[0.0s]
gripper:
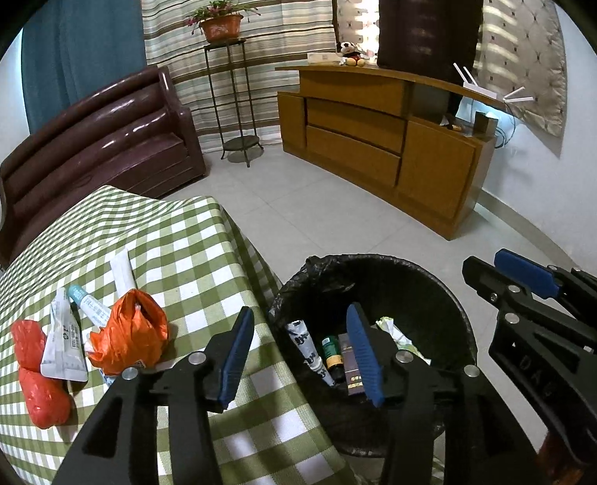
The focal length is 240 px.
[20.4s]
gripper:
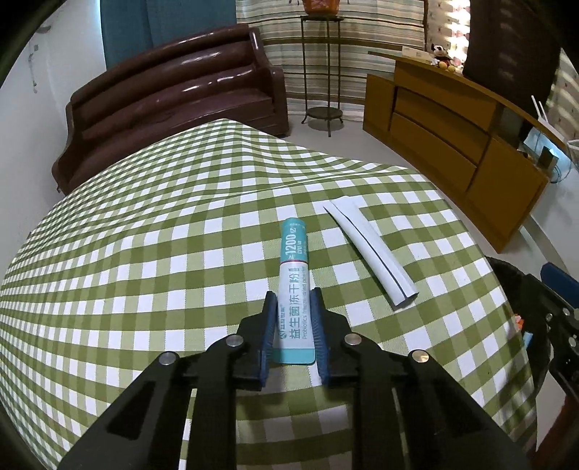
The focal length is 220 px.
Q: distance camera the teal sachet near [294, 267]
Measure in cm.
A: 13.1 centimeters
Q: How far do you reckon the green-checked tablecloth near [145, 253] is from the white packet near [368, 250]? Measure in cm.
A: 17.6 centimeters
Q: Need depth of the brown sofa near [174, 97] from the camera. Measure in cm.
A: 128.6 centimeters
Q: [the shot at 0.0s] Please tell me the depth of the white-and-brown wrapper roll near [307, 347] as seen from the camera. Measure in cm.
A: 24.6 centimeters
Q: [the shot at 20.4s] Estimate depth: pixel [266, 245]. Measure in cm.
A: 15.9 centimeters
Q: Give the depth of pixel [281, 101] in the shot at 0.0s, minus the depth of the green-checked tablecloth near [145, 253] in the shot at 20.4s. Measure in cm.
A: 127.0 centimeters
